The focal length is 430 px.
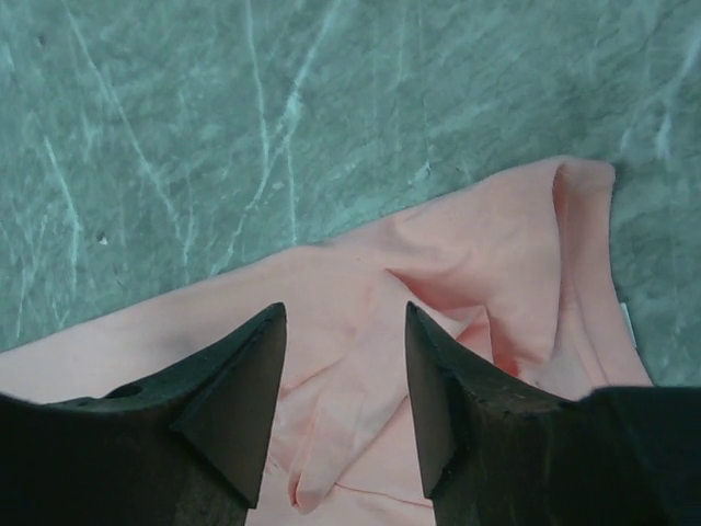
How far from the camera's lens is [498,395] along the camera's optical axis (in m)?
0.074

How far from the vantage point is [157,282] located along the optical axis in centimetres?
37.1

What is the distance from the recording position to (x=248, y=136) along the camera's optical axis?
313mm

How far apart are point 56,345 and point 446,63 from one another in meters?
0.464

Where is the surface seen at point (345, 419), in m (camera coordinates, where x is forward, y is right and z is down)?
(0.302, -0.010, 0.111)

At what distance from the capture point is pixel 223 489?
85mm

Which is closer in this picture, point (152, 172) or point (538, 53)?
point (538, 53)

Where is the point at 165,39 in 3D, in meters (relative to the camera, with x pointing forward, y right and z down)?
(0.339, -0.154, -0.175)

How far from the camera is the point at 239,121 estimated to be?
1.035 feet

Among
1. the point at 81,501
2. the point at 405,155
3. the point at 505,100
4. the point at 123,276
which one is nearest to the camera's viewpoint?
the point at 81,501

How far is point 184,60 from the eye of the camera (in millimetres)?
332

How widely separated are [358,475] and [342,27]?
30.2 cm

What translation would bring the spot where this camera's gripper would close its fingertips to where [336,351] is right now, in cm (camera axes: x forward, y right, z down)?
(15.0, -1.0, 4.4)

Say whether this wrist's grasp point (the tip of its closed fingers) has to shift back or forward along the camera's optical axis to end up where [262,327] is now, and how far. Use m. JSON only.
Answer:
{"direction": "back", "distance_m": 0.031}

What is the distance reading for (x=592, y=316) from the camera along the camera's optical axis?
226 mm

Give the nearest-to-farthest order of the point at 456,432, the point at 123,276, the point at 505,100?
the point at 456,432 < the point at 505,100 < the point at 123,276

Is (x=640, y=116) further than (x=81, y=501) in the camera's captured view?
Yes

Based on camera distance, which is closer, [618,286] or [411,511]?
[618,286]

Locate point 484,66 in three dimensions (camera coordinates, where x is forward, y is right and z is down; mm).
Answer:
(240, 70, -109)

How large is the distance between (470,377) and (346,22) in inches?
10.15

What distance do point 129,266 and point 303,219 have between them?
0.190m

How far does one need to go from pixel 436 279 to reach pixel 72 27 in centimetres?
39.9

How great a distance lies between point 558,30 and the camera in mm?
222

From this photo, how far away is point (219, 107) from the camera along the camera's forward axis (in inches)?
12.69

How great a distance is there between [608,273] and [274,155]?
0.223 meters

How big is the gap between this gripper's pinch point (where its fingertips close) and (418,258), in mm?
118

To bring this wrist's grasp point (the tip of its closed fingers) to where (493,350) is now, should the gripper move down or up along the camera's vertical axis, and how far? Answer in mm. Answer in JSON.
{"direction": "down", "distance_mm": 32}
